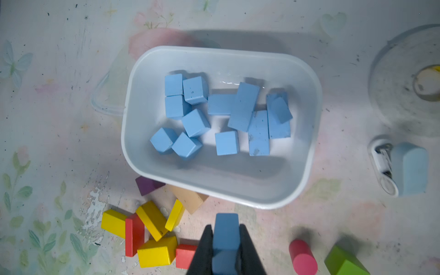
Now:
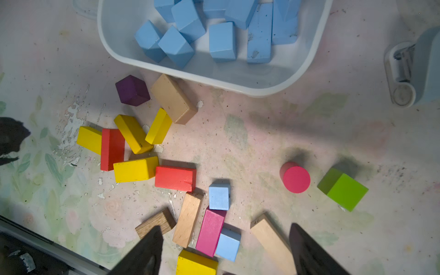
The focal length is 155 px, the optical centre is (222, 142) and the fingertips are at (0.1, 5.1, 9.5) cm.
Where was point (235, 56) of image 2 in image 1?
[238, 150]
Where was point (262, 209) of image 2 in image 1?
out of view
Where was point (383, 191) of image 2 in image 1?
[384, 265]
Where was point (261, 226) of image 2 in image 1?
out of view
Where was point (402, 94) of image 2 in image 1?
[387, 185]
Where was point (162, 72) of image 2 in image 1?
[180, 186]
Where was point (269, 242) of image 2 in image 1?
out of view
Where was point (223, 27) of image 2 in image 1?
[227, 135]
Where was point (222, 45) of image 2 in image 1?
[227, 149]
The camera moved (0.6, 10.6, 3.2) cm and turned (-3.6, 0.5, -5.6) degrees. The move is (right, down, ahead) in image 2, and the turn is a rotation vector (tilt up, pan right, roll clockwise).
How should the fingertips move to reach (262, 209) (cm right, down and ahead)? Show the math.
In image 1: out of view, so can't triangulate
Estimated depth ≈ 21.7 cm
Right of the camera ≈ 5.7 cm
Down from the camera ≈ 8.8 cm
Offset = (right, down, depth) - fingertips = (5.7, 8.8, 21.7) - (0.1, 5.1, 9.5) = (5.6, 3.7, 12.2) cm
Would closing now pinch that exact spot? no
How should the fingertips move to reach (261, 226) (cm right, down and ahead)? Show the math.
In image 1: out of view, so can't triangulate
Estimated depth ≈ 20.4 cm
Right of the camera ≈ 5.2 cm
Down from the camera ≈ 10.3 cm
Offset = (right, down, depth) - fingertips = (5.2, 10.3, 20.4) - (0.1, 5.1, 9.5) = (5.1, 5.2, 10.9) cm
Would closing now pinch that exact spot? no
